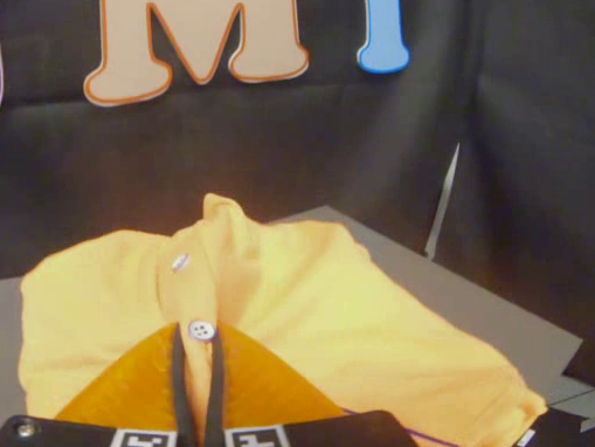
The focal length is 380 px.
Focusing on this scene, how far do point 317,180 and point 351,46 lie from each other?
0.27 m

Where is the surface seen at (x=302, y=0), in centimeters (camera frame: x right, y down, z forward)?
(2.7, -37.0, 47.7)

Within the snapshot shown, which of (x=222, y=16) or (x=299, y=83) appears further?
(x=299, y=83)

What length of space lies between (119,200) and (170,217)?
8.3 centimetres

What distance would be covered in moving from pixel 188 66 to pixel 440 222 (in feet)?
3.10

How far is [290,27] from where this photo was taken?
19.08 inches

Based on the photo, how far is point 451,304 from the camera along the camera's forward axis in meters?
0.25

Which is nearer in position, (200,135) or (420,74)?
(200,135)

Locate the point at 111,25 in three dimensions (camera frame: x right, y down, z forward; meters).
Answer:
(-0.201, -0.258, 0.340)

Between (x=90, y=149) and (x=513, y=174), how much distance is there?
95.9 centimetres

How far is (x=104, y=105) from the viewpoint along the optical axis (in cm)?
40.5

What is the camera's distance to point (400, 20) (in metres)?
0.61

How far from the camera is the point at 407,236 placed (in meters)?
1.00

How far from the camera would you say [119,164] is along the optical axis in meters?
0.46

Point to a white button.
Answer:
(201,330)

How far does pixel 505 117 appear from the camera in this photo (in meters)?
0.85

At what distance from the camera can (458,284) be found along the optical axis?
27.7cm

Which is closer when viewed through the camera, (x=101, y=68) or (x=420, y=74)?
(x=101, y=68)
